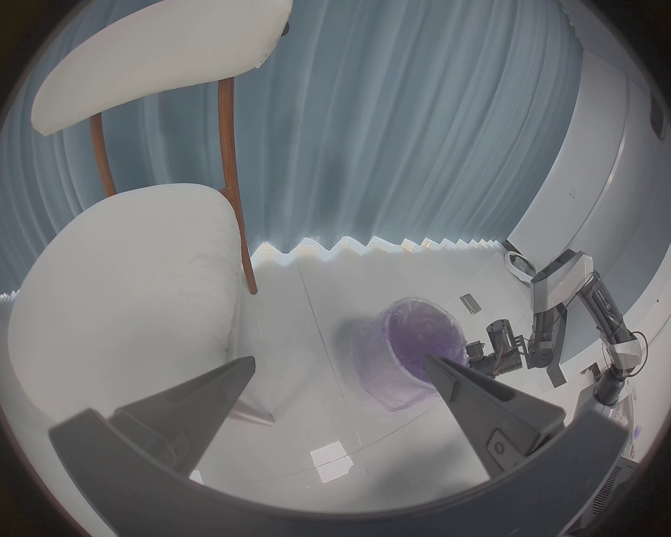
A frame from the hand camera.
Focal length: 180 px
1. Let me know the depth of the point at (214, 143). [inches]
16 inches.
2. Depth of the point at (369, 269) from the viewer? [inches]
34 inches.
3. depth from camera for the point at (196, 370)
[inches]
3 inches.
4. Estimate the camera's range to the point at (315, 252). [inches]
34 inches.
5. Estimate how far from the lens the point at (437, 128) is. [inches]
23 inches.
6. Of the two, the point at (297, 122) and the point at (243, 171), which one is farther back?
The point at (243, 171).
7. Kindly provide the distance between the point at (369, 269) and the point at (214, 143). [inches]
31 inches.
